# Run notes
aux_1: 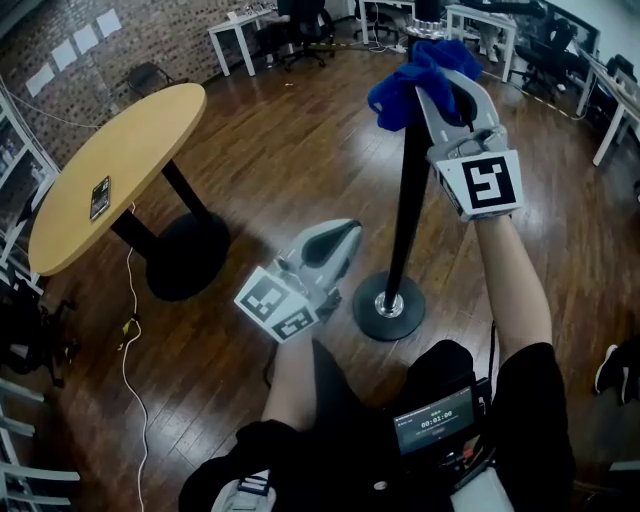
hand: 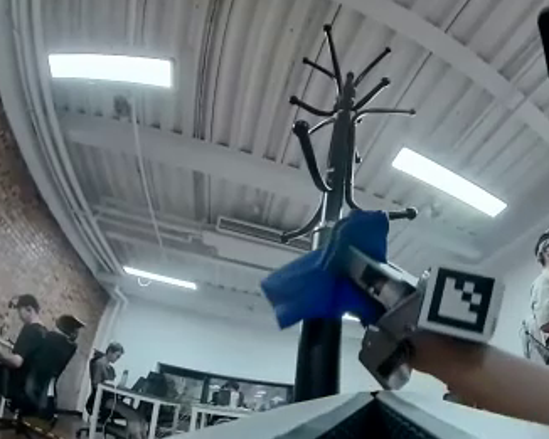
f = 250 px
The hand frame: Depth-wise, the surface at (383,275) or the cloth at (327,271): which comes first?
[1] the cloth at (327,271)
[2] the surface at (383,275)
2

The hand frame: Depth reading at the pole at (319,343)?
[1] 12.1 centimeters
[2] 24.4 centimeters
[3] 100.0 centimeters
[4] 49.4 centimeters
2

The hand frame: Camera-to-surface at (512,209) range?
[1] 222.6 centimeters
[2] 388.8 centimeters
1

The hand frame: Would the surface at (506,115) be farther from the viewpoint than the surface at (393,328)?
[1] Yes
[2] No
1

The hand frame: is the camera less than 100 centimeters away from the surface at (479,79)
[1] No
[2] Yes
1

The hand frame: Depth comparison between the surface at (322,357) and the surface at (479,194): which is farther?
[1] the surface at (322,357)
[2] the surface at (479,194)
2

